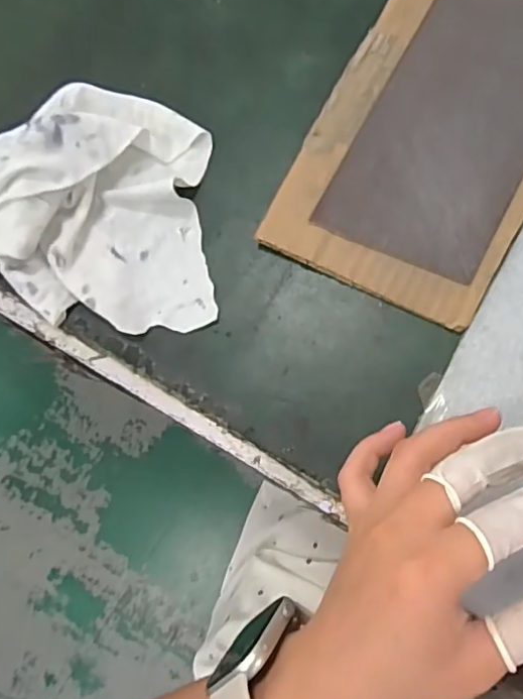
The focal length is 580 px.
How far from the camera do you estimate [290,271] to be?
0.34 metres

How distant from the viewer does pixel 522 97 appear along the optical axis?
32.7 cm

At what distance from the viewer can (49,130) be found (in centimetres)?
34.8

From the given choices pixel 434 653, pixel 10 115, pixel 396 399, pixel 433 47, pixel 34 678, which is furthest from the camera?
pixel 34 678

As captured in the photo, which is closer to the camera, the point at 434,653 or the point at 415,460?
the point at 434,653

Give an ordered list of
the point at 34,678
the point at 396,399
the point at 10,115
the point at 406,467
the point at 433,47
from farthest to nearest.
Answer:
the point at 34,678, the point at 10,115, the point at 433,47, the point at 396,399, the point at 406,467

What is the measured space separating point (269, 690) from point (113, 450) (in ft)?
3.07

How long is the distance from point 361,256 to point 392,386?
0.08m

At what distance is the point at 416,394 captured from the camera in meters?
0.31

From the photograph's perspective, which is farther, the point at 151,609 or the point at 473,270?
the point at 151,609

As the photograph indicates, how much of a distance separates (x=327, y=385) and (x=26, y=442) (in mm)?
969

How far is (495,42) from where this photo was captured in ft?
1.11

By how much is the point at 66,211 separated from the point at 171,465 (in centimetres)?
80.2

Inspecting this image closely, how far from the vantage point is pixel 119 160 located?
0.37 metres

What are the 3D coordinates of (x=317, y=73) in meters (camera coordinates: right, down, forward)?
(0.037, -0.166, 0.358)

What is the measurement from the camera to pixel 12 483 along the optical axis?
1.14 m

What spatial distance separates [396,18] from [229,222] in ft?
0.53

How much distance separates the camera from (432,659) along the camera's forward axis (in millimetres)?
193

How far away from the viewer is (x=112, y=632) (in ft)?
3.43

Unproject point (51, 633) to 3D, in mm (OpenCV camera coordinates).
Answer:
(-346, 490, 1061)

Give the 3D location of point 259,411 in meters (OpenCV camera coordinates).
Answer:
(0.002, 0.034, 0.323)

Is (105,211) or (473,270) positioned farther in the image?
(105,211)

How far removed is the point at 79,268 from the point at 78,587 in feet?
2.90
